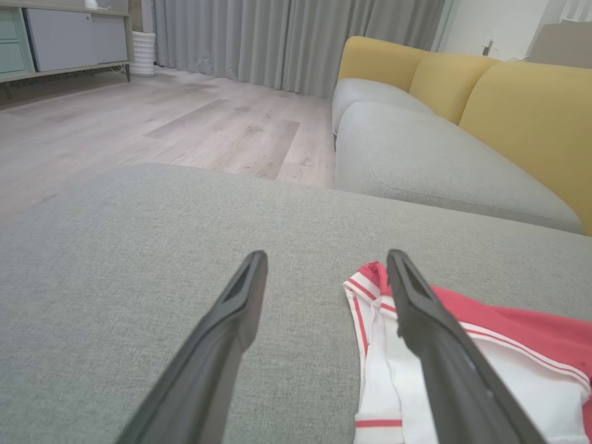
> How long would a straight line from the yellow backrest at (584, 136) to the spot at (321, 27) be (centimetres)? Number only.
311.8
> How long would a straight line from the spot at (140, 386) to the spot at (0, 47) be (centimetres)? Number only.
218.1
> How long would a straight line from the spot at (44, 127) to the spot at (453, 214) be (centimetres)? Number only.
186.7
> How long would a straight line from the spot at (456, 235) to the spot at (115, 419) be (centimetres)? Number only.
39.3
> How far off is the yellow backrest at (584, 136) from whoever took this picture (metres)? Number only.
0.732
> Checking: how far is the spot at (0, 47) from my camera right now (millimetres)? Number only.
1573
